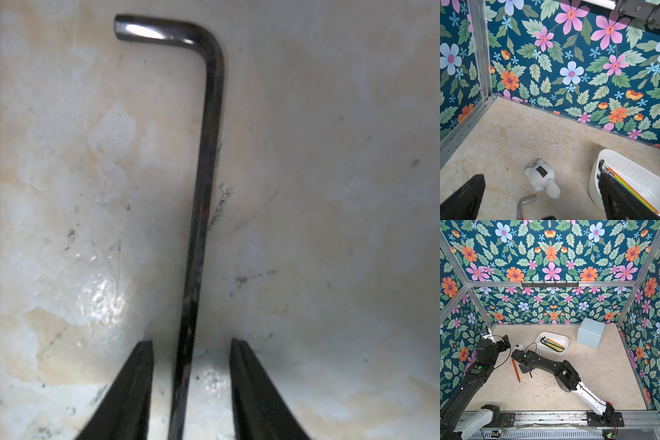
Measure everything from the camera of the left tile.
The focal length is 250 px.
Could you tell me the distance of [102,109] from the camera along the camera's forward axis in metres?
0.075

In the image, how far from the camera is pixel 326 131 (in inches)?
3.53

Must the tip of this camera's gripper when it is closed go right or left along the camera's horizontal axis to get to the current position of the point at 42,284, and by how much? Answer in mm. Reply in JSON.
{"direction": "left", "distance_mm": 48}

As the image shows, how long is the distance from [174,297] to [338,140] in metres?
0.076

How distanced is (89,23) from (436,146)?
121mm

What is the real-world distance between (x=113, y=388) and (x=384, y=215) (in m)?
0.102

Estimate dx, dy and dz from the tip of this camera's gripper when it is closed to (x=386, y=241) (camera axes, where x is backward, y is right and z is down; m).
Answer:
(-0.004, 0.073, -0.042)

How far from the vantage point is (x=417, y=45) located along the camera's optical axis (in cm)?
9.1

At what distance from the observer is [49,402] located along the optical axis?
8.6 cm

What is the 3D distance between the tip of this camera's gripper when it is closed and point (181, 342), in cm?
0.9

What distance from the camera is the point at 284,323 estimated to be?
0.097 metres

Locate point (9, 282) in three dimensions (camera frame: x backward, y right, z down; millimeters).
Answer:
(-77, -75, 21)

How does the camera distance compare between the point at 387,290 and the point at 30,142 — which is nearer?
the point at 30,142

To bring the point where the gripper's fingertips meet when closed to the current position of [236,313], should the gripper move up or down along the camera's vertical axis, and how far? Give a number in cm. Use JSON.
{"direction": "up", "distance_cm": 1.8}

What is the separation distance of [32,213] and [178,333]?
65 millimetres

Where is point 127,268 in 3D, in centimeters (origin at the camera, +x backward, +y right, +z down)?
(-8.4, -3.3, 1.6)

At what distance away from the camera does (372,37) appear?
88 mm

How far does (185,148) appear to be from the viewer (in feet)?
0.268

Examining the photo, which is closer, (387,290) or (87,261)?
(87,261)

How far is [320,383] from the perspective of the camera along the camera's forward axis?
0.103m

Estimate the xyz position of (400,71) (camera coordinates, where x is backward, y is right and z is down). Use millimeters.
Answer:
(-91, 58, -45)

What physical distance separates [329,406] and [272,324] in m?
0.040

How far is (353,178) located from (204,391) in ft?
0.295

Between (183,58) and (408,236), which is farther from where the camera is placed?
(408,236)

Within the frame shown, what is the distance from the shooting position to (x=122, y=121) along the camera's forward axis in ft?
0.252
